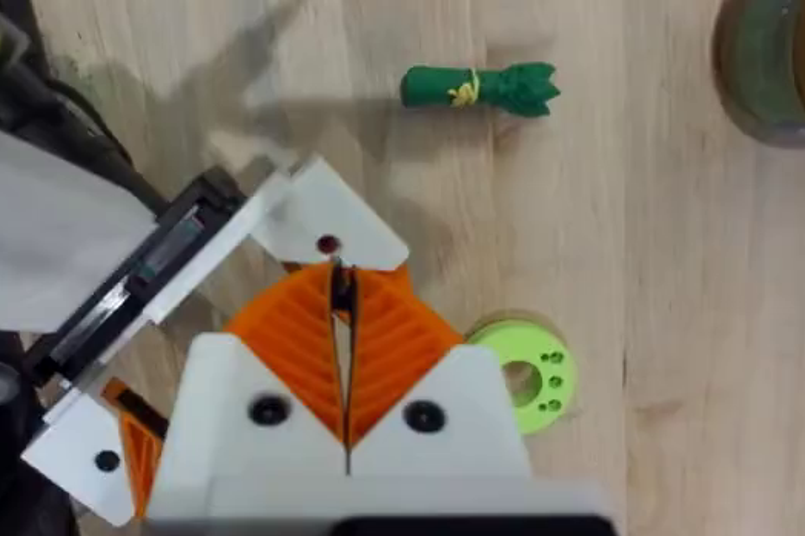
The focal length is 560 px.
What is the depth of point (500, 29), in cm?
36.6
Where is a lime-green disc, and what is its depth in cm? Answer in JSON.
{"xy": [527, 346], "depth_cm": 40.3}
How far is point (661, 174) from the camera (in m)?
0.392
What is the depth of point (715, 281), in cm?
41.3
